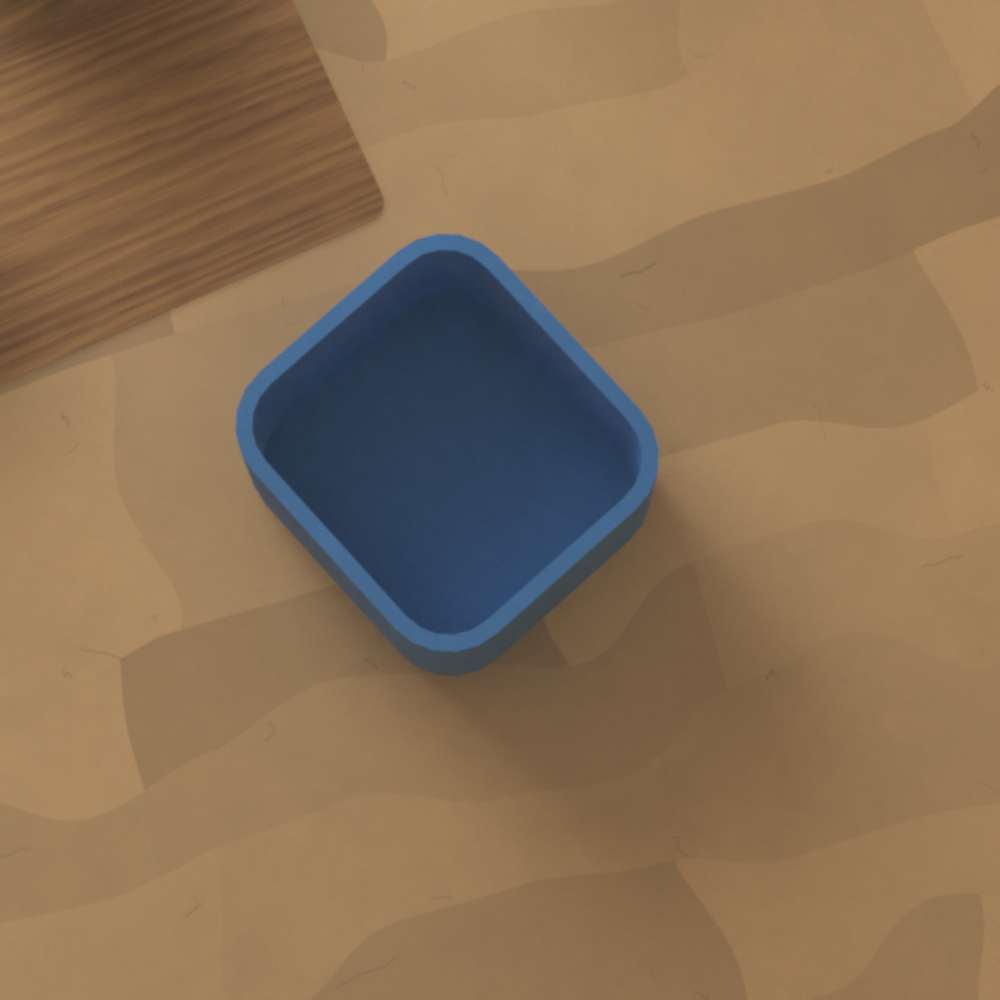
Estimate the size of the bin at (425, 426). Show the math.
Real size ≈ 14.4 cm
Edge pixels: (325, 315), (572, 590)
Size in the image = √((572 − 325)² + (590 − 315)²) = 370 px
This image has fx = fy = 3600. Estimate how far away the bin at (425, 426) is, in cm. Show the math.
Distance from the camera = focal length × real size / size in the image = 3600 × 14.4 / 370 = 140.1 cm
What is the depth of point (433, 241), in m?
1.370
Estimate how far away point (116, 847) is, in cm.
140.3
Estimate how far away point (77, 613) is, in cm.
141.8
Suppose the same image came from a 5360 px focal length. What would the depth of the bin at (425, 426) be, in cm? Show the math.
Distance from the camera = focal length × real size / size in the image = 5360 × 14.4 / 370 = 208.6 cm
